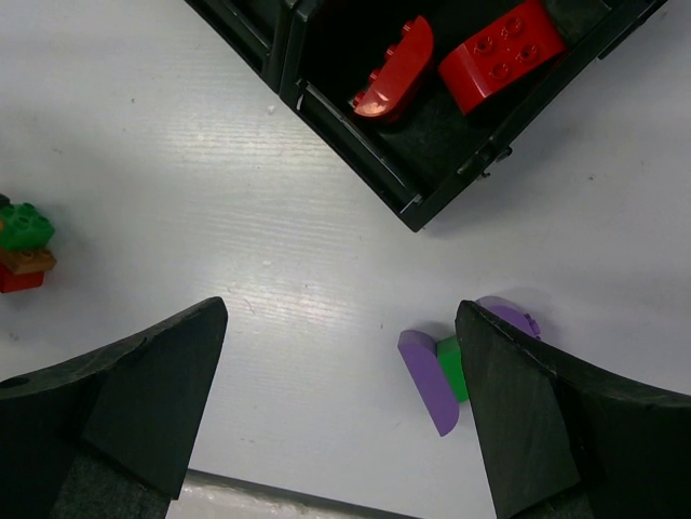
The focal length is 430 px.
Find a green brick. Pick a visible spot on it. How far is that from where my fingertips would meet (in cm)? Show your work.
Where the fingertips would meet: pixel (339, 310), depth ≈ 14.9 cm
Green brick: pixel (27, 229), depth ≈ 31.3 cm
Ahead = object depth − fingertip depth = 31.3 − 14.9 = 16.4 cm
Right of the fingertips ≈ -23.9 cm
Down from the fingertips ≈ -3.9 cm
Straight-line distance = √(ahead² + right² + down²) = √(16.4² + (-23.9)² + (-3.9)²) = 29.2 cm
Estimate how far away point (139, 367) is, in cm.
9.2
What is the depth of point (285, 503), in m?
0.320
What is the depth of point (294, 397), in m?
0.311
